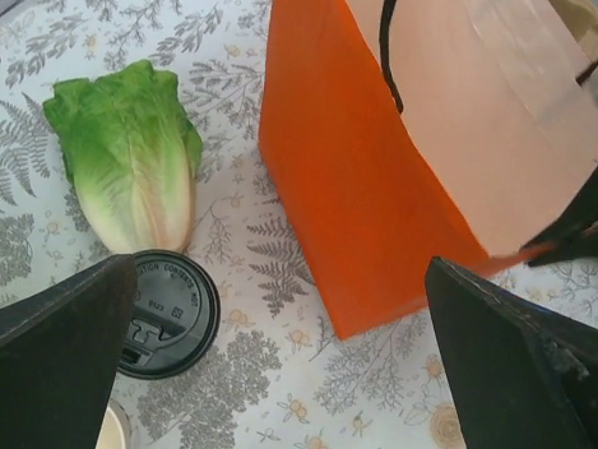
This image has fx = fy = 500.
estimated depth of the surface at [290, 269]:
0.481 meters
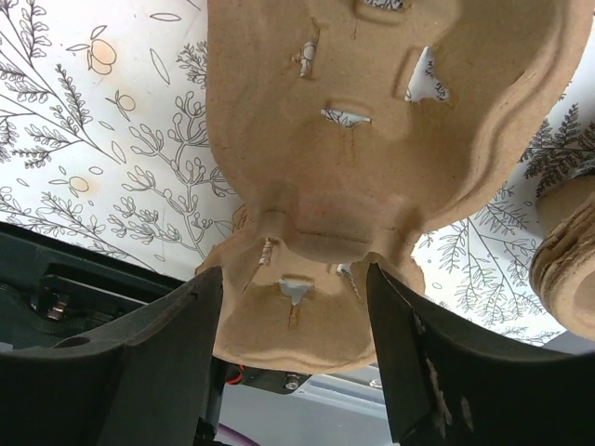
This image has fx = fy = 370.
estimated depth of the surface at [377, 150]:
0.156 meters
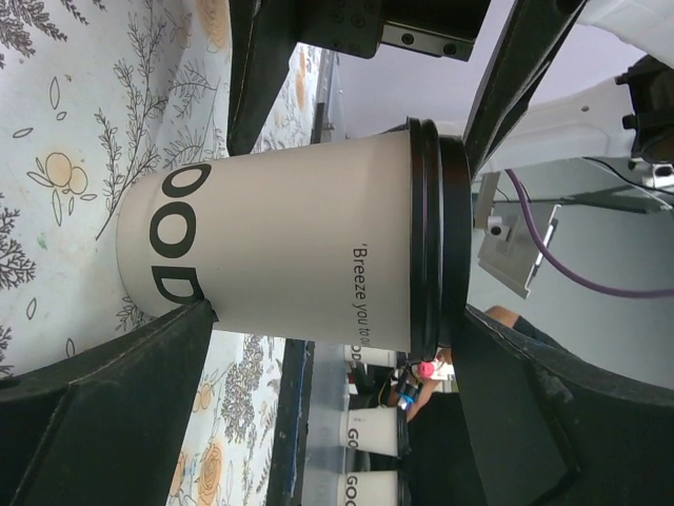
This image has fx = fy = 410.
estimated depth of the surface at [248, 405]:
0.275 meters
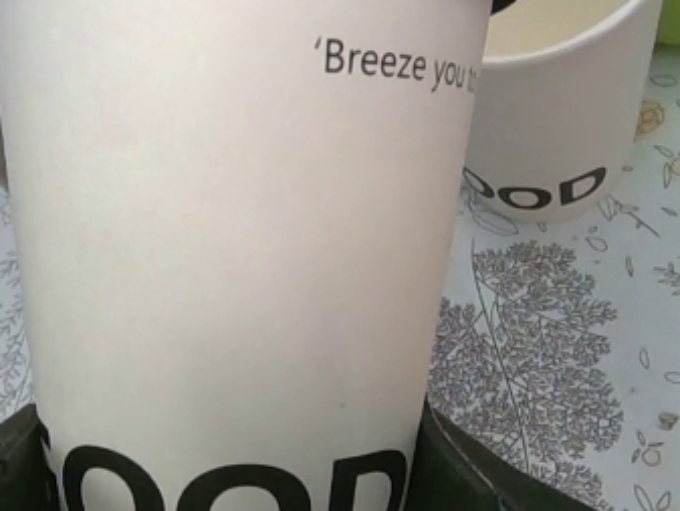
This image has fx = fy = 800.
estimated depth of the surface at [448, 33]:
0.108 meters
